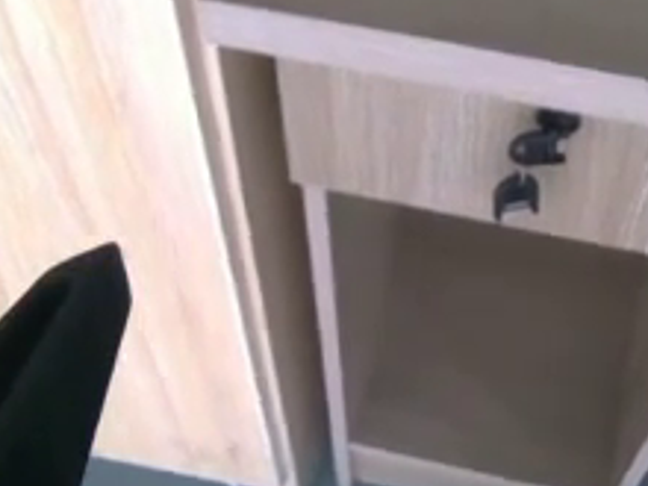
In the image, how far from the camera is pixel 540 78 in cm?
44.6

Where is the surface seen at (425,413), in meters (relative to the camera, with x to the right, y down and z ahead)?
(0.109, 0.178, 0.975)

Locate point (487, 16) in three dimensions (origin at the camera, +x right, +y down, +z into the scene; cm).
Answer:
(8.0, -10.6, 45.8)

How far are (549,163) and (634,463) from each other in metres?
0.450

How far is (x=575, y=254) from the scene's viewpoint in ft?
3.527

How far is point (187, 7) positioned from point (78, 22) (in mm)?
56

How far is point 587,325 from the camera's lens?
1024mm

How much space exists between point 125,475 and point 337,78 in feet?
2.427

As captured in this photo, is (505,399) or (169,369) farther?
(505,399)

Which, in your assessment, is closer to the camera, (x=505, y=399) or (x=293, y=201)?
(x=293, y=201)

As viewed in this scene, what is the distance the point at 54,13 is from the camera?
1.573 ft

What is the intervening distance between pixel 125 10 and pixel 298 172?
150mm

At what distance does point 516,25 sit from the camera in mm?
453

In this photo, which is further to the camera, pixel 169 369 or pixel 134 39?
pixel 169 369

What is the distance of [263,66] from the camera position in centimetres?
55.5

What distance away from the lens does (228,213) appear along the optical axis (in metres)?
0.596

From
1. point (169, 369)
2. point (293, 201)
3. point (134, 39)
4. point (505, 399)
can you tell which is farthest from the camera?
point (505, 399)

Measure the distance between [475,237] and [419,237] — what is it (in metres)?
0.064

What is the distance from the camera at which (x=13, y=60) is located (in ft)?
1.698

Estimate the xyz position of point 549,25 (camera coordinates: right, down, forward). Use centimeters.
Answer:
(10.8, -10.2, 45.4)

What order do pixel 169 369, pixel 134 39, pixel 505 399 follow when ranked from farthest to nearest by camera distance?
1. pixel 505 399
2. pixel 169 369
3. pixel 134 39

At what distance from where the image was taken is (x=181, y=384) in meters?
0.805

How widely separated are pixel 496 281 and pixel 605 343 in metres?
0.138
